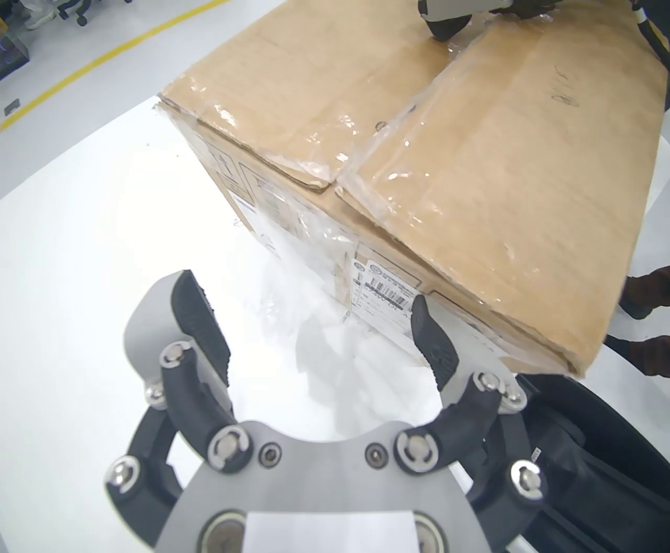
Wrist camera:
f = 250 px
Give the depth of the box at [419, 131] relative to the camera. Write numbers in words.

Eleven centimetres

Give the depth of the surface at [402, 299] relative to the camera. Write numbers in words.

Fourteen centimetres

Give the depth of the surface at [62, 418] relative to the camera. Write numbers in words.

Twenty-three centimetres

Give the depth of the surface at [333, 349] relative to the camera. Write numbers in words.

Twenty-five centimetres

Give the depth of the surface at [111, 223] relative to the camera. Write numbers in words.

Thirty centimetres

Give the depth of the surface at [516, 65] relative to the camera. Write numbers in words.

Thirteen centimetres

